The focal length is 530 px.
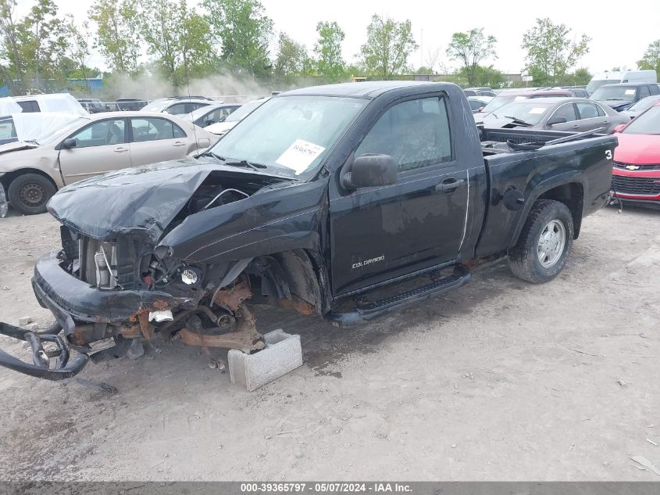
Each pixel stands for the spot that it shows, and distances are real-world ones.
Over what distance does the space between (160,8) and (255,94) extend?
8285 millimetres

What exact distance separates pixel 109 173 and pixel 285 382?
6.90ft

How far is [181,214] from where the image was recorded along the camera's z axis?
3252 millimetres

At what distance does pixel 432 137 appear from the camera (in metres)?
4.18

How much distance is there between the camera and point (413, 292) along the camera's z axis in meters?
4.16

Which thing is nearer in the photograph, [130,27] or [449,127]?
[449,127]

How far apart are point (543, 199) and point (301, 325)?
9.03 feet

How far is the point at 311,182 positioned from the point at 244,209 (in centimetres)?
55

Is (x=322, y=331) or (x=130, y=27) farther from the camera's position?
(x=130, y=27)

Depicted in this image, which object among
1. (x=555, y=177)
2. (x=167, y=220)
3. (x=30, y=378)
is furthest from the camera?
(x=555, y=177)

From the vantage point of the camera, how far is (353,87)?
13.9 feet

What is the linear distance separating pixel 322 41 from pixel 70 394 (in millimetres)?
41954

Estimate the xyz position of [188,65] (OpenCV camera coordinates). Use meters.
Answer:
(-9.09, -11.71, 33.78)

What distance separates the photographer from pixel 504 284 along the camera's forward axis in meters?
5.40

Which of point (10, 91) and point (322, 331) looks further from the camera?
point (10, 91)

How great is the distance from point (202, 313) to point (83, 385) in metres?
1.03

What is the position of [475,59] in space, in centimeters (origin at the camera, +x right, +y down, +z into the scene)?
(1276, -1646, 4612)

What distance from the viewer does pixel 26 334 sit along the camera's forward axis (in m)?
3.29

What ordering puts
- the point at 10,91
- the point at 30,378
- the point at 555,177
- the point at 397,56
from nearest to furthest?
the point at 30,378, the point at 555,177, the point at 10,91, the point at 397,56

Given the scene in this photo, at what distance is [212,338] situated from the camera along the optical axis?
11.7 feet

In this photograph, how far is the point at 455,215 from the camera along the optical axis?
425 cm

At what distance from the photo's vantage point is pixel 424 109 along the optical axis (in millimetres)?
4176

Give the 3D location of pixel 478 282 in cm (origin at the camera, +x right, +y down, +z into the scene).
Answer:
(155, 37, 547)
